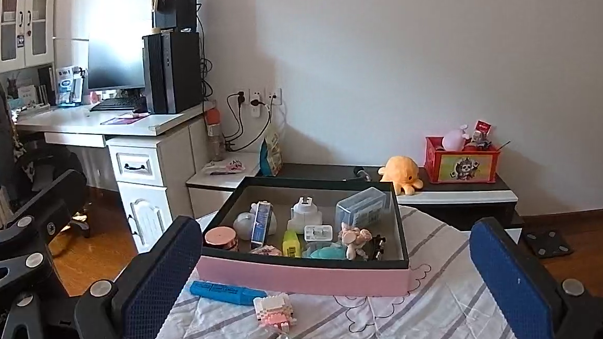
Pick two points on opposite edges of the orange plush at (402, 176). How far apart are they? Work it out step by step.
Physical span: about 18.4 cm
Edges: (386, 161), (417, 191)
Span in the image = sqrt((417 - 386)^2 + (191 - 161)^2) = 43 px
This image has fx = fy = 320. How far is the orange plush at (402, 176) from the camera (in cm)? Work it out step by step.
Distance from the camera = focal length * physical span / span in the image = 320 * 18.4 / 43 = 136.9 cm
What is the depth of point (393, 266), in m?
0.355
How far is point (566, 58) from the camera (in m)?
1.382
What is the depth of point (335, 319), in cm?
32.8
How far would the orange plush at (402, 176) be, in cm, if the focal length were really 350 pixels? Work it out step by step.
Distance from the camera = focal length * physical span / span in the image = 350 * 18.4 / 43 = 149.8 cm
